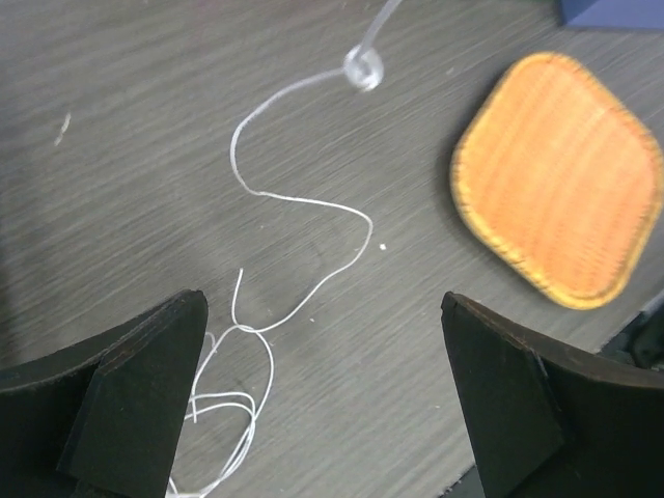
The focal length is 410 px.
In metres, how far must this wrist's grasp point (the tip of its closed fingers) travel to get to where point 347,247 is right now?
0.168

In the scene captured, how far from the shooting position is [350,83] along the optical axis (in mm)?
331

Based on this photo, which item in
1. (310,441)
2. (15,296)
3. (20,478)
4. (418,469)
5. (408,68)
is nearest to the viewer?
(20,478)

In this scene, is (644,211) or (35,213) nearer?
(35,213)

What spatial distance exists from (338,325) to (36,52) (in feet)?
0.914

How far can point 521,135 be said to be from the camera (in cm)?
36.0

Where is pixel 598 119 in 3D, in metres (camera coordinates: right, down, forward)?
(0.250, -0.124, 0.379)

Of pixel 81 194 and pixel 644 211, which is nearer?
pixel 81 194

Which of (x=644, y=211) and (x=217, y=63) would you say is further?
(x=644, y=211)

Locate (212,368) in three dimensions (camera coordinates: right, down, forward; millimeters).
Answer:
(-83, 81, 280)

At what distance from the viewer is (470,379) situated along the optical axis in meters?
0.120

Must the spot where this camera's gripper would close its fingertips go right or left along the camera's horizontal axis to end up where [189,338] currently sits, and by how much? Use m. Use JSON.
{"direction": "left", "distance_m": 0.042}

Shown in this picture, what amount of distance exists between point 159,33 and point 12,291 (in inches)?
7.92

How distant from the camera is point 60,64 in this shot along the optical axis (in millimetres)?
272

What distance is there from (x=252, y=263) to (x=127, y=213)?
91mm

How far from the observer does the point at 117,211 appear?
27.3 cm

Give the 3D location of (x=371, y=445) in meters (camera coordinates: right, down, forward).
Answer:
(0.029, 0.146, 0.305)

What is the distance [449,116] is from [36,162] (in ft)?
1.031

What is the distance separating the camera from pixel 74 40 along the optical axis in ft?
0.904

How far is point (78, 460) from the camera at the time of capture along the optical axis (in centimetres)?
7.3

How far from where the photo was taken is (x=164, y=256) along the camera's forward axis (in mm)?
278

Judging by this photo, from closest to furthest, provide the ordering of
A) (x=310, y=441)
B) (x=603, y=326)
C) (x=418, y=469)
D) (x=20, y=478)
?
(x=20, y=478), (x=310, y=441), (x=418, y=469), (x=603, y=326)

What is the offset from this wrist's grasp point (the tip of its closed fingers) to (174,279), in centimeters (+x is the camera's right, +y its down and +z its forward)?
(-10.5, 0.1, 12.9)

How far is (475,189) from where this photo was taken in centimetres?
33.0

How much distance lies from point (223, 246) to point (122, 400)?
8.16 inches

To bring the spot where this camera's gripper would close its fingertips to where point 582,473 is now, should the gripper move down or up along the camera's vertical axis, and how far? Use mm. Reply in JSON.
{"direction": "down", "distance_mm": 21}

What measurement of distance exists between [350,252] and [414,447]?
15.9 centimetres
